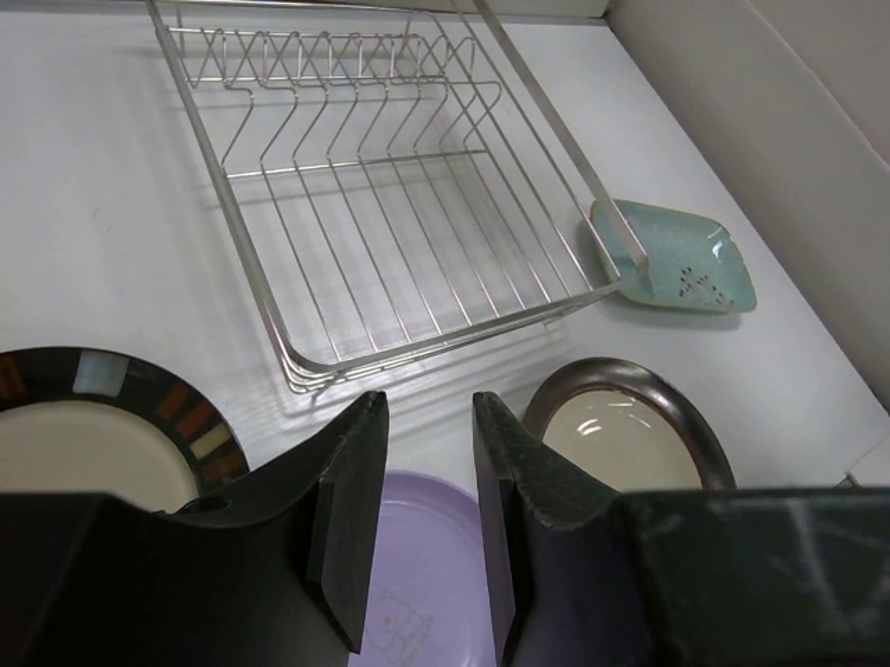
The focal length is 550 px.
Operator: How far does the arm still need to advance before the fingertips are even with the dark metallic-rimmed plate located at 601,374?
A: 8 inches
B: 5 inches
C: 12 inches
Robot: A
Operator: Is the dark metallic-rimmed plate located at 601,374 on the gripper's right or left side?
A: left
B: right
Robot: B
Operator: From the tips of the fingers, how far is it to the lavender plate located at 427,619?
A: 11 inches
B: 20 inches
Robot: A
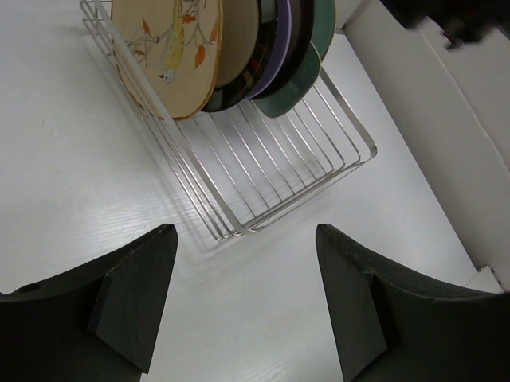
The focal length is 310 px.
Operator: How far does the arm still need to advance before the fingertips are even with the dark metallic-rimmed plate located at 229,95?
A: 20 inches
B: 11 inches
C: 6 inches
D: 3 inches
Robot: B
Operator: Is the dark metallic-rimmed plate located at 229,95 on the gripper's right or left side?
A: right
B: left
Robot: B
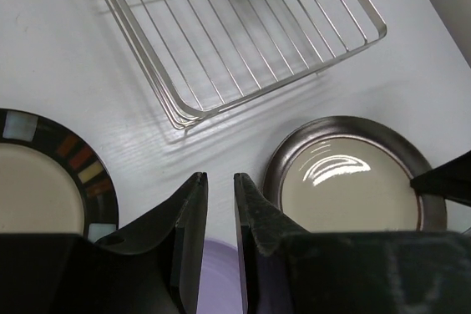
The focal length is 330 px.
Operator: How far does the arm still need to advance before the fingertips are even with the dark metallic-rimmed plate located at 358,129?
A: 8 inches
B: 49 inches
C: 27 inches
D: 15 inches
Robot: A
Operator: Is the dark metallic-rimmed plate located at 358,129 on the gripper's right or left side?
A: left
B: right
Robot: B
